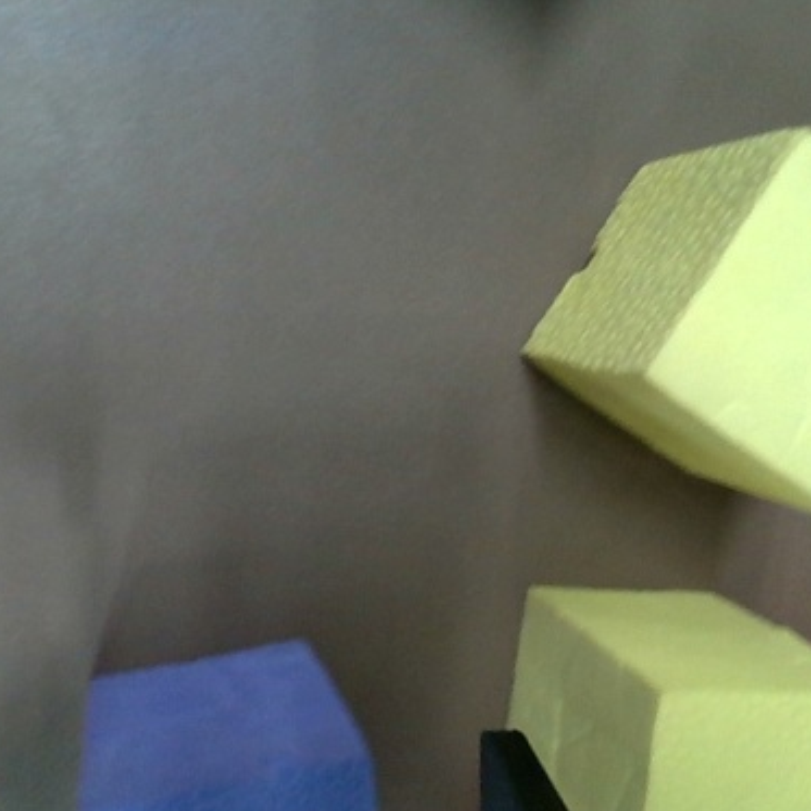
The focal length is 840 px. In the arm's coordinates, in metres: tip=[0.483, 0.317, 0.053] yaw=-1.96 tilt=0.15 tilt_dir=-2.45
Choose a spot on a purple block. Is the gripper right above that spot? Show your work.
Purple block: pixel (229, 792)
Where the gripper would land: (217, 631)
Offset right in the image ≈ -0.001 m
Offset up in the image ≈ -0.008 m
Image right, in the arm's axes = (cos(yaw), sin(yaw)) = (cos(-1.96), sin(-1.96)) = (-0.379, -0.925)
Image up, in the arm's axes = (-sin(yaw), cos(yaw)) = (0.925, -0.379)
Move = offset right · image right + offset up · image up = -0.001 · (-0.379, -0.925) + (-0.008) · (0.925, -0.379) = (-0.007, 0.004) m
Goal = tip + move = (0.483, 0.317) + (-0.007, 0.004) = (0.476, 0.321) m
Length of the move = √((-0.007)² + 0.004²) = 0.008 m
Lined up (within 0.02 m)? 0.008 < 0.02, so yes
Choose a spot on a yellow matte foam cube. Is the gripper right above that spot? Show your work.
Yellow matte foam cube: pixel (770, 316)
Where the gripper would land: (217, 631)
Offset right in the image ≈ 0.111 m
Offset up in the image ≈ 0.081 m
Image right, in the arm's axes = (cos(yaw), sin(yaw)) = (cos(-1.96), sin(-1.96)) = (-0.379, -0.925)
Image up, in the arm's axes = (-sin(yaw), cos(yaw)) = (0.925, -0.379)
Move = offset right · image right + offset up · image up = 0.111 · (-0.379, -0.925) + 0.081 · (0.925, -0.379) = (0.033, -0.133) m
Goal = tip + move = (0.483, 0.317) + (0.033, -0.133) = (0.516, 0.184) m
Length of the move = √(0.033² + (-0.133)²) = 0.137 m
Lined up (within 0.02 m)? 0.137 ≥ 0.02, so no
